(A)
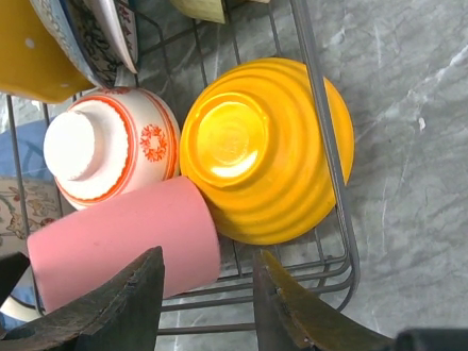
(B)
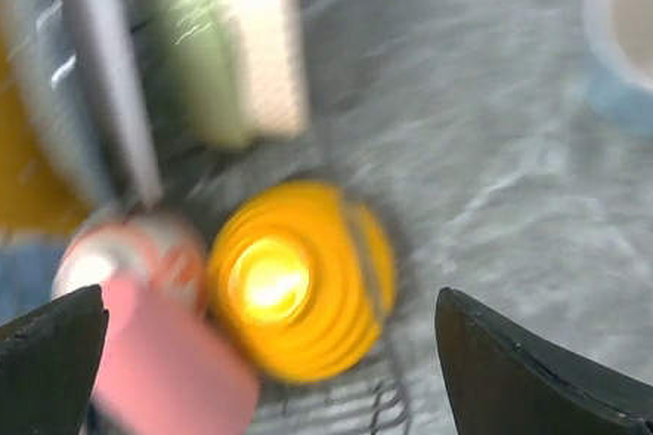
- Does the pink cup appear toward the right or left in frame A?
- left
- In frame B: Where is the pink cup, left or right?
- left
